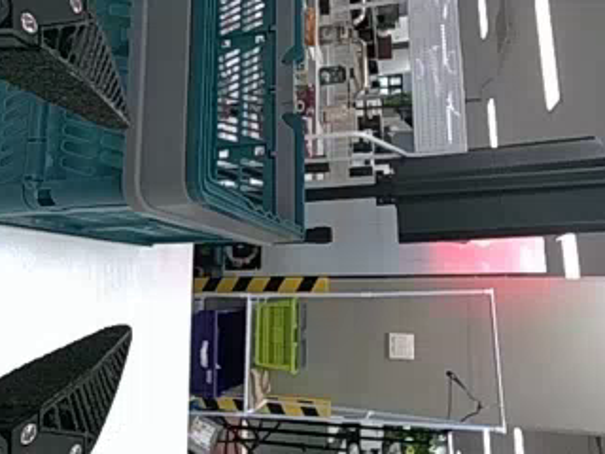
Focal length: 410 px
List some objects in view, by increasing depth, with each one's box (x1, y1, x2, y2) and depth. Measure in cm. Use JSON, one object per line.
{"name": "white perforated panel", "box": [408, 0, 467, 155], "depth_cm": 167.3}
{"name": "green plastic basket", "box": [255, 299, 304, 375], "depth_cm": 193.6}
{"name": "purple plastic basket", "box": [191, 310, 246, 399], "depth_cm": 196.3}
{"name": "green plant", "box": [382, 93, 412, 108], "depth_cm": 784.7}

